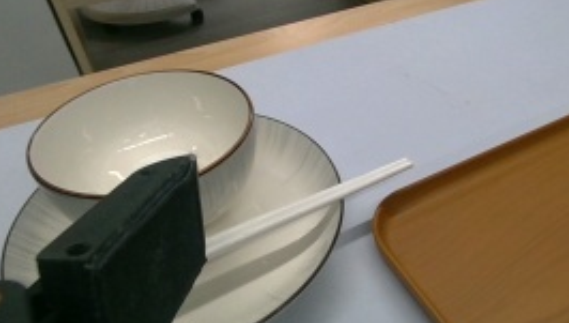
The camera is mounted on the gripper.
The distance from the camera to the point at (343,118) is 36 cm.
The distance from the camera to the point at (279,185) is 30 cm.
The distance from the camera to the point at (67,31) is 128 cm.
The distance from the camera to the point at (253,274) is 26 cm.
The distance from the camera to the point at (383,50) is 44 cm.
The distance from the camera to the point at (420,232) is 27 cm.
